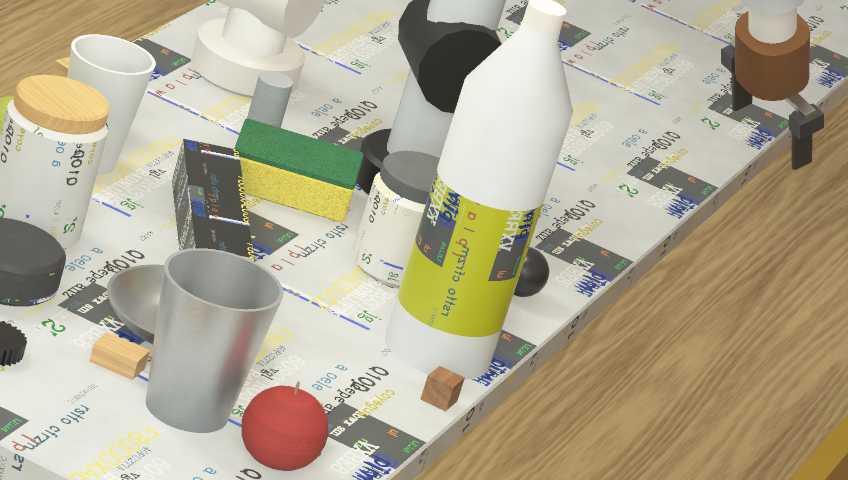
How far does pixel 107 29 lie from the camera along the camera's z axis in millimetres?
5086

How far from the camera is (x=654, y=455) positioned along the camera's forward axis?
438.9 cm

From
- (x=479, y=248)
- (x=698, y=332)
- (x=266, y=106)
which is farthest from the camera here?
(x=698, y=332)

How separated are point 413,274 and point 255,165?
0.253 metres

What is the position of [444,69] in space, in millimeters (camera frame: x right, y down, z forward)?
(17, -145, 2943)

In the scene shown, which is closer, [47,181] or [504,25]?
[47,181]

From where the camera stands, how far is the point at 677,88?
3427 millimetres

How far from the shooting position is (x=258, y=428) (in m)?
2.523

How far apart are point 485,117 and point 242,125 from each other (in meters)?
0.458

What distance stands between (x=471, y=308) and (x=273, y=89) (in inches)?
14.07

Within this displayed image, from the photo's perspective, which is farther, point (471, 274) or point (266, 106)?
point (266, 106)

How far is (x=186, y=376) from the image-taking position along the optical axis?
8.335ft

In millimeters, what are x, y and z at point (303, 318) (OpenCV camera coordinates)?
(-97, 63, 2776)

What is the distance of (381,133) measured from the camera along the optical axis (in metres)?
3.048

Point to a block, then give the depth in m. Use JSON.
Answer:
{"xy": [119, 355], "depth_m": 2.608}

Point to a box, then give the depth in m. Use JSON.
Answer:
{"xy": [211, 199], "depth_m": 2.825}

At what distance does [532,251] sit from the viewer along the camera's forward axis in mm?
2902

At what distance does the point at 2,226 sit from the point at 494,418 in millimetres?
1730

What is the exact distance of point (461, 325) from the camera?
2731mm
